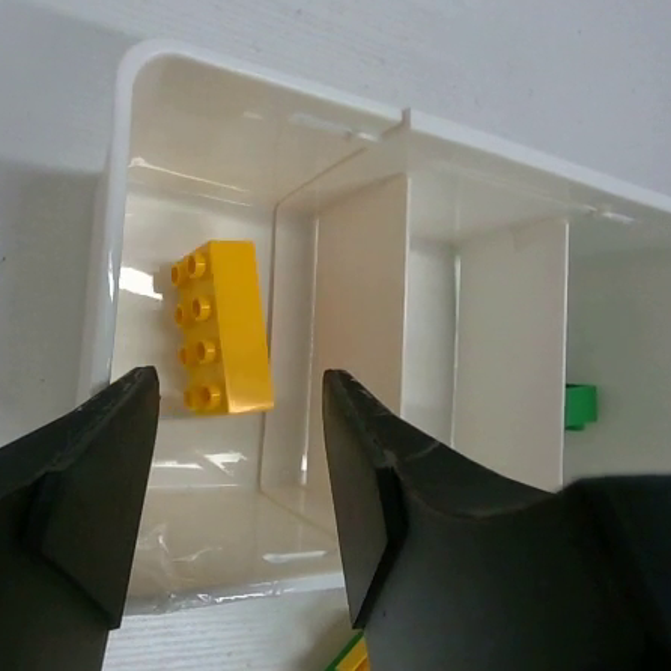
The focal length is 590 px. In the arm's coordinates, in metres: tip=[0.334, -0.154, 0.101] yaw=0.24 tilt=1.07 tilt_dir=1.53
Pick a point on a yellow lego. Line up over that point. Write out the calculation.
Yellow lego: pixel (218, 318)
Where the gripper would land: (149, 385)
Gap right in the image ≈ 0.016 m
Gap up in the image ≈ 0.024 m
Image right, in the arm's axes = (cos(yaw), sin(yaw)) = (cos(0.24), sin(0.24)) = (0.971, 0.238)
Image up, in the arm's axes = (-sin(yaw), cos(yaw)) = (-0.238, 0.971)
Move = gap right * image right + gap up * image up = 0.016 * (0.971, 0.238) + 0.024 * (-0.238, 0.971) = (0.010, 0.027) m
Goal = tip + move = (0.334, -0.154) + (0.010, 0.027) = (0.344, -0.127) m
Distance to move = sqrt(0.010^2 + 0.027^2) = 0.029 m
Lined up already (within 0.02 m)? 0.029 >= 0.02, so no
